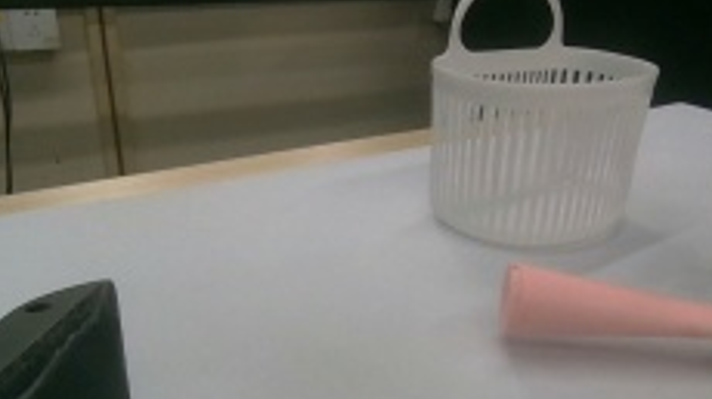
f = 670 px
### Need the closer of the white basket and the wall socket plate to the camera.
the white basket

### For a 8 inches opening, is the white basket narrow enough? Yes or no?
yes

